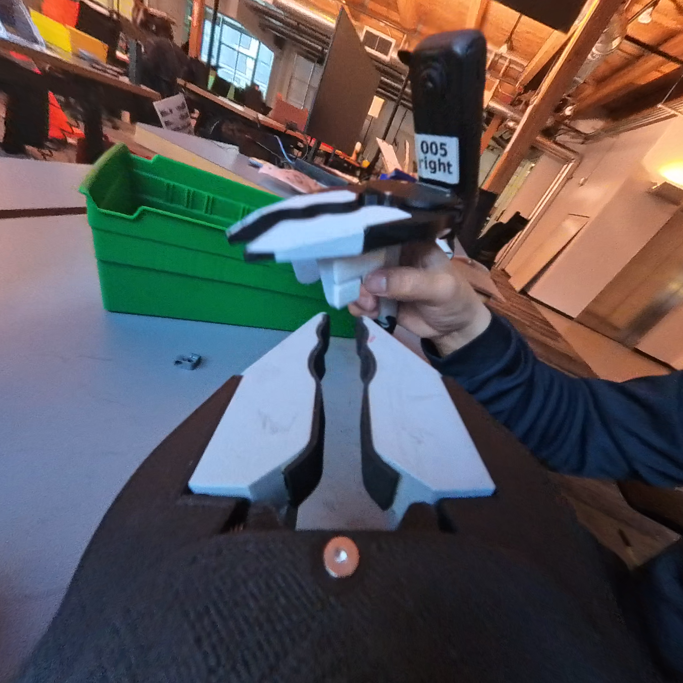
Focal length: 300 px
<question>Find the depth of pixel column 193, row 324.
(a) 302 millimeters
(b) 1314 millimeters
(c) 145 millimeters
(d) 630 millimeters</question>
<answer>a</answer>
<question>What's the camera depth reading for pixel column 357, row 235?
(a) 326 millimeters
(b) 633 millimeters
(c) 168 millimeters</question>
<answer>c</answer>
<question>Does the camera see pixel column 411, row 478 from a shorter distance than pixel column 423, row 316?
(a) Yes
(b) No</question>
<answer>a</answer>
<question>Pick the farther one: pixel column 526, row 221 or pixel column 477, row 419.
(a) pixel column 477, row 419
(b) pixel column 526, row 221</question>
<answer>b</answer>
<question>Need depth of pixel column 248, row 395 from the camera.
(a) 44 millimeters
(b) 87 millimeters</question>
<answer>b</answer>
